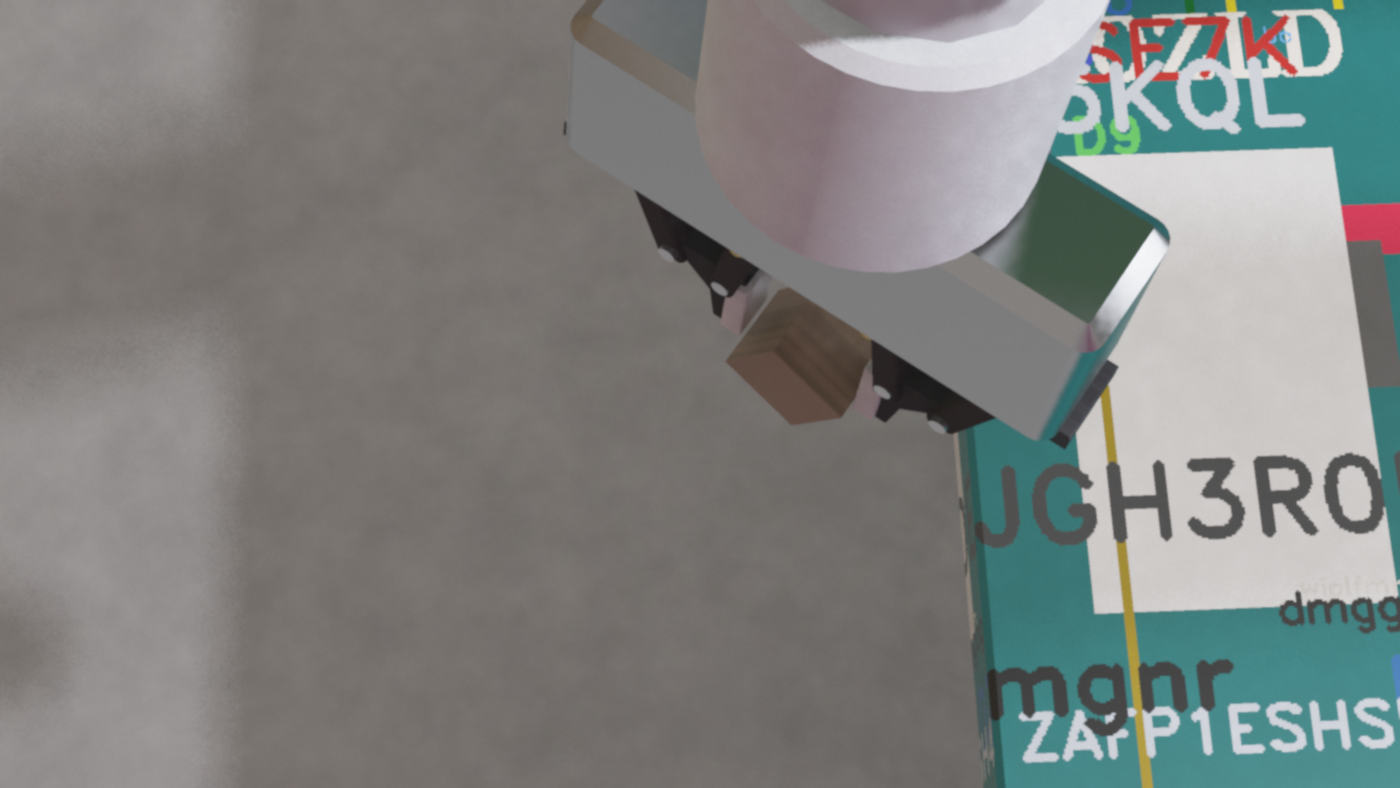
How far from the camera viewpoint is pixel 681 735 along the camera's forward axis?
1.516m

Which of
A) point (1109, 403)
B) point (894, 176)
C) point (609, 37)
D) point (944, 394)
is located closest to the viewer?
point (894, 176)

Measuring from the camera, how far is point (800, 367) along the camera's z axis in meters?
0.588

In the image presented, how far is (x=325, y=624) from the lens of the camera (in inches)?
60.53

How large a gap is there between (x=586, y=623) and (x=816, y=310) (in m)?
0.967

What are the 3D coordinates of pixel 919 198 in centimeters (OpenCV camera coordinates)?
(4.0, -3.6, 45.6)

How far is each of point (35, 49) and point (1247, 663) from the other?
1205 millimetres

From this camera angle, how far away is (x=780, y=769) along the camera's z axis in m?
1.510

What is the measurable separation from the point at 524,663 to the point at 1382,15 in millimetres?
894

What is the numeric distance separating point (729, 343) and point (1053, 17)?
1.183 meters

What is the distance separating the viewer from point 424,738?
151.3cm

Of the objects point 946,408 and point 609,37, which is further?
point 946,408

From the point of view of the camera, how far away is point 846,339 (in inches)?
23.41

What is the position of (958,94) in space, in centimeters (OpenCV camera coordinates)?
(4.4, -5.0, 42.2)

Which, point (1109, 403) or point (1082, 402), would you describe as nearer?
point (1082, 402)

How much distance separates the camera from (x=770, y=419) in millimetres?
1589

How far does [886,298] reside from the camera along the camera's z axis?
517 mm

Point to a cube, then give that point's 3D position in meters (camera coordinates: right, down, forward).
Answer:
(802,359), at (0.024, -0.008, 0.589)
